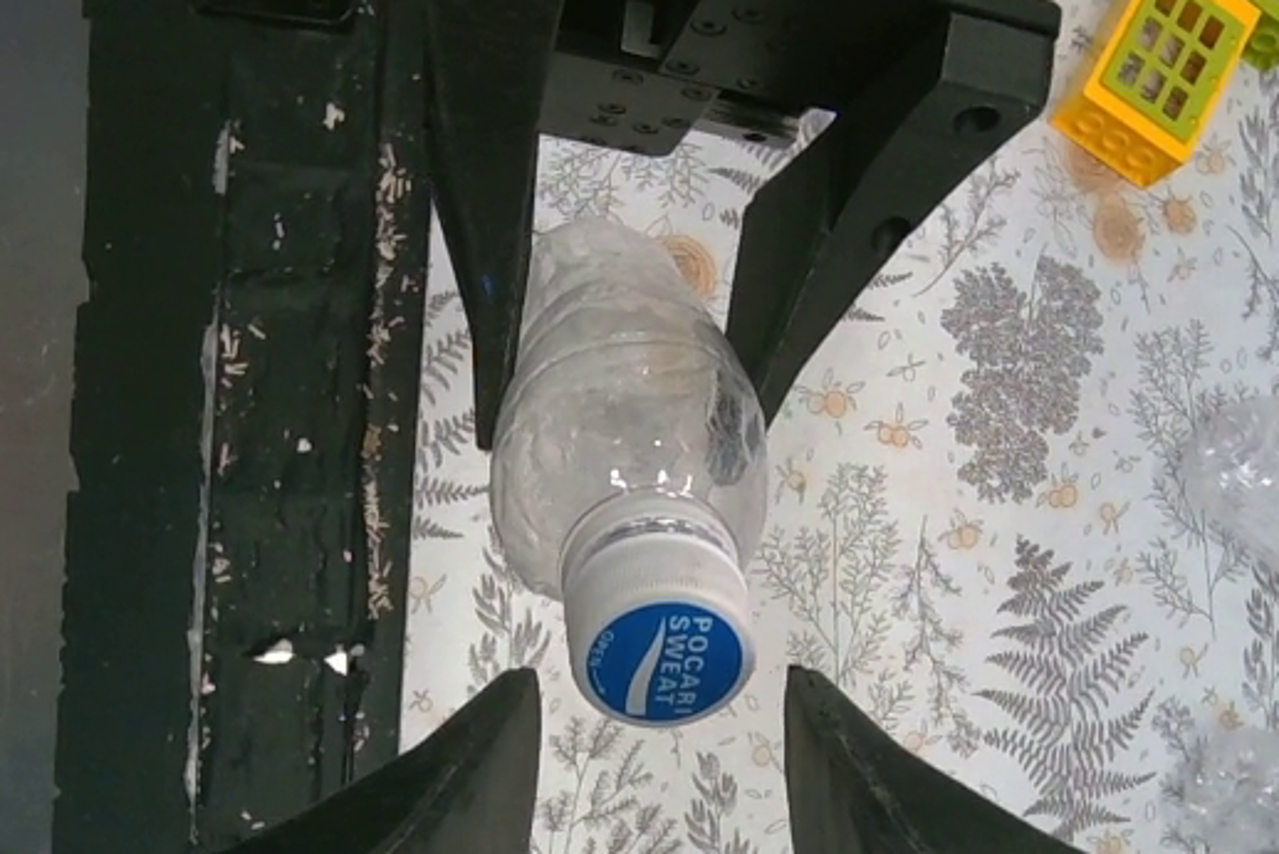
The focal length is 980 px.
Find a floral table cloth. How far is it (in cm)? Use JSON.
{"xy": [975, 491], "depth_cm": 48.7}
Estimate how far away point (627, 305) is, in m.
0.212
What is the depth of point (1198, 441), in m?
0.510
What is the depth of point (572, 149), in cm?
45.2
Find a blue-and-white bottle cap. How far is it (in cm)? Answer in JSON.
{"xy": [656, 602], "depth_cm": 14.5}
